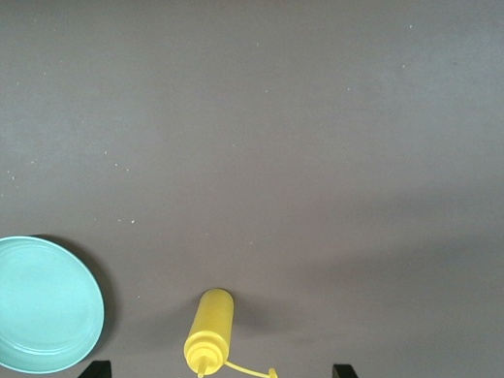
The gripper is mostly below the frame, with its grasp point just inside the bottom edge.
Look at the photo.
which way to nudge the arm for the yellow squeeze bottle, left or right left
If the end effector travels 30 cm straight along where it's pointed, does it stop short of the yellow squeeze bottle? No.
